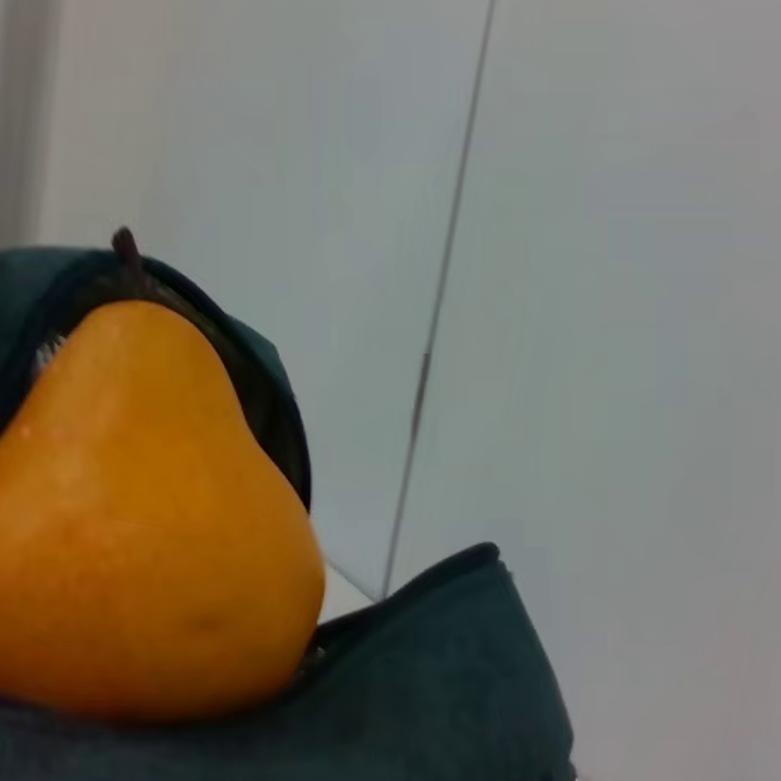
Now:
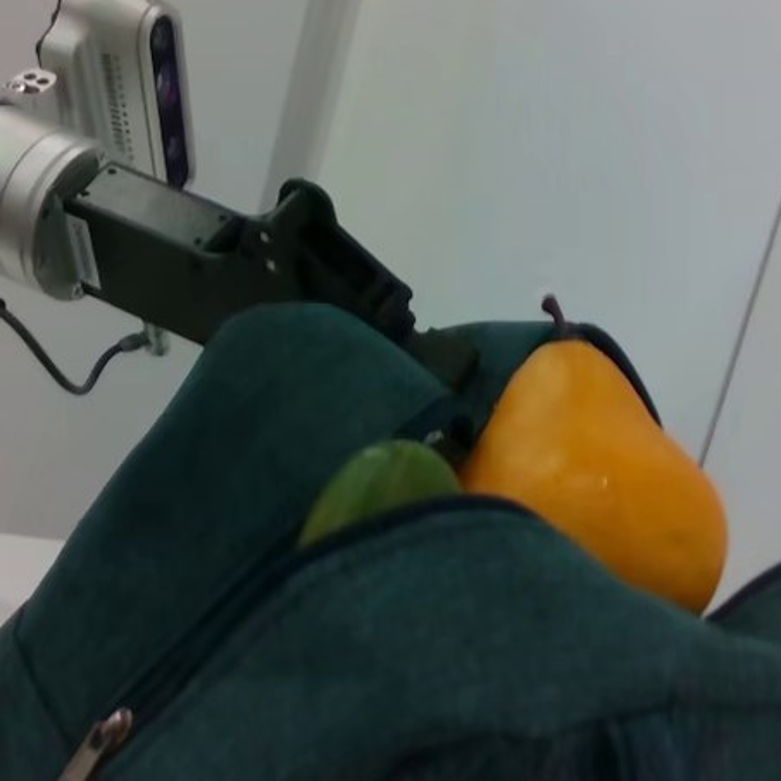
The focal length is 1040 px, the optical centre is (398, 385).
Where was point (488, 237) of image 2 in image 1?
[209, 123]
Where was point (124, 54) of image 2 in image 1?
out of view
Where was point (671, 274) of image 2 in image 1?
[381, 154]
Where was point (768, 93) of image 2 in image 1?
out of view
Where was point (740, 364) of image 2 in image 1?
[453, 251]
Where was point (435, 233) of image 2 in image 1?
[160, 123]
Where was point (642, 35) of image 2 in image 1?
out of view
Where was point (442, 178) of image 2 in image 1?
[159, 58]
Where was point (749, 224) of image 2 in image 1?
[448, 91]
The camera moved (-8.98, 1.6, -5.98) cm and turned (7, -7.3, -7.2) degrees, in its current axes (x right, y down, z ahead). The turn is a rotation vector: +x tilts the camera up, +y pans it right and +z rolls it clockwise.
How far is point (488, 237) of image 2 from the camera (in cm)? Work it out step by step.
Match in image 1: (209, 123)
Lens distortion: small
Corrected for the turn = (209, 123) rotated by (-7, 7.3, 7.2) degrees = (371, 245)
Parallax in x = 371 − 488 = -117 px
Pixels from centre = 371 − 398 = -27 px
Depth = (focal length × move right − pixels from centre × move ahead) / parallax = (1040 × (-8.98) − (-27) × (-5.98)) / (-117) = (-9339.2 − 161.46) / (-117) = -9500.66 / (-117) = 81.2 cm
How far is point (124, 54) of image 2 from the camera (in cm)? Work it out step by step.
Match in image 1: out of view, so can't triangulate
Depth by eye ≈ 42.4 cm
